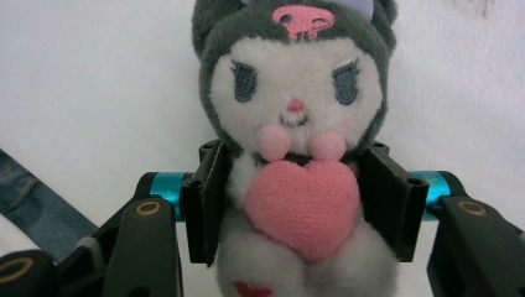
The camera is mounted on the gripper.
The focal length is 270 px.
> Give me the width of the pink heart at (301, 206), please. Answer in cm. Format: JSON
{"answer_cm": 2.8}
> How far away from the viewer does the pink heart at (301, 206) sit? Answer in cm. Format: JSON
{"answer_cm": 6.8}
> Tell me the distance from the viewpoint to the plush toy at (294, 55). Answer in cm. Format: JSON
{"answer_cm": 7.2}
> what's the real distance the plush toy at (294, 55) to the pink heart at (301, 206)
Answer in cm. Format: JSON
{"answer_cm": 4.0}
